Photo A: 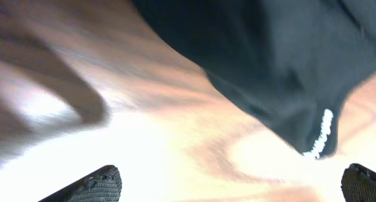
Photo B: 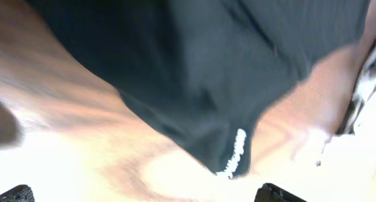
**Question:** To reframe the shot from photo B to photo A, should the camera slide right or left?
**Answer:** left

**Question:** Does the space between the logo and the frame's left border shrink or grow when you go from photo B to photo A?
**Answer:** grow

